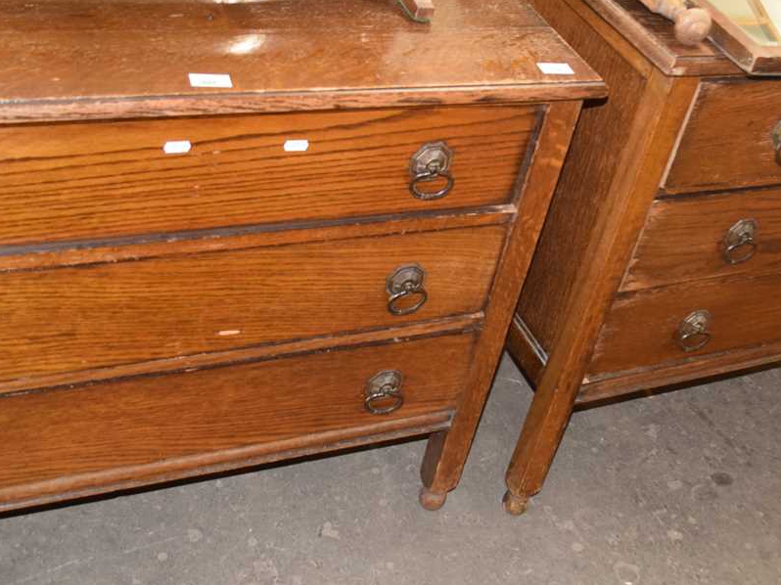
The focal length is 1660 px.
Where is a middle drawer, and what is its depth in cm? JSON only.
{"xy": [118, 311], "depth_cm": 185.1}
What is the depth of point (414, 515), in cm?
235.4
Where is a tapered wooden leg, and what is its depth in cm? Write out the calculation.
Position in the image: (501, 302)
Opposite edges: (431, 508), (569, 104)
Size in the image = sqrt((569 - 431)^2 + (508 - 104)^2) = 427 px
Real size ≈ 53.8 cm
Distance = focal length * real size / size in the image = 1660 * 53.8 / 427 = 209.2 cm
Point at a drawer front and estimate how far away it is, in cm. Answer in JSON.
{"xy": [128, 178], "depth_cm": 174.7}
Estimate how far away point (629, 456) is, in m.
2.54
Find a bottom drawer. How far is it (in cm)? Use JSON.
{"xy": [125, 427], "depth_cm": 197.8}
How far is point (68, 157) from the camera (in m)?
1.71
